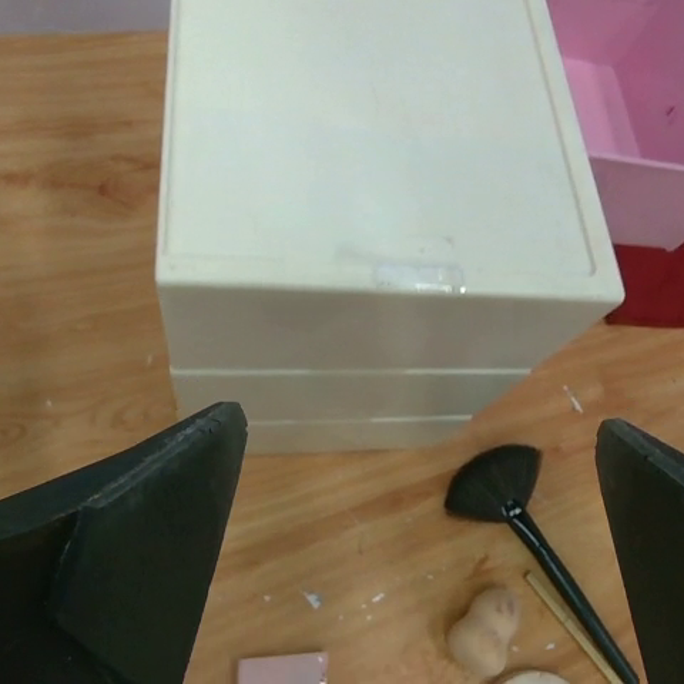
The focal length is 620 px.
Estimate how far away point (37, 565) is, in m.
0.07
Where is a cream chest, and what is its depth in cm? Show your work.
Position in the image: (376, 144)
Endpoints: (157, 226), (606, 226)
Size in pixels = 606 - 157 = 449 px
Actual size ≈ 16.7 cm
Distance = focal length * actual size / size in pixels = 620 * 16.7 / 449 = 23.1 cm
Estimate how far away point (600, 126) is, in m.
0.39
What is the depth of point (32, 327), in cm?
39.8
